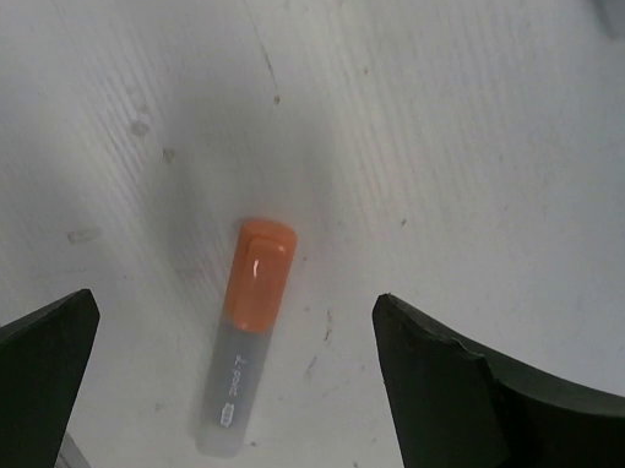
For my lab report, what is the width of the orange-capped highlighter? Use inches. No need to be exact. 1 inch.
Find the depth of the orange-capped highlighter. Use inches. No need to be exact. 8 inches.
